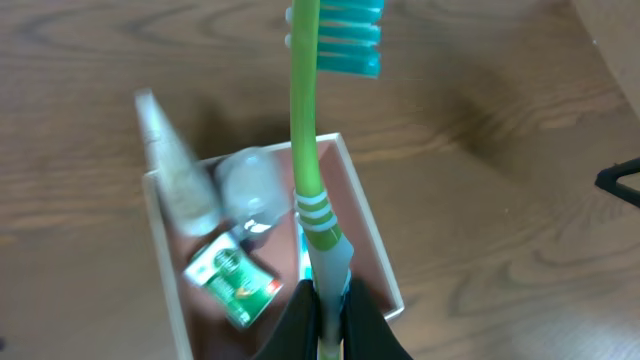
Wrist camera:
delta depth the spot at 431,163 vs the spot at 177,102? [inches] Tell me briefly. By about 2.9 in.
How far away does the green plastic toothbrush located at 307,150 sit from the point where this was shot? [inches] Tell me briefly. 3.1 in.
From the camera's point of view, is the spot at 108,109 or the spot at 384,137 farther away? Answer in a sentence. The spot at 384,137 is more distant.
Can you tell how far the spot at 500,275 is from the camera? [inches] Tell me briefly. Depth: 17.9 in.
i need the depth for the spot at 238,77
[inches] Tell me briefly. Estimated at 17.5 in.
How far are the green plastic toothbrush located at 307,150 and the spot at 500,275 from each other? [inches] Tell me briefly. Close to 18.7 in.
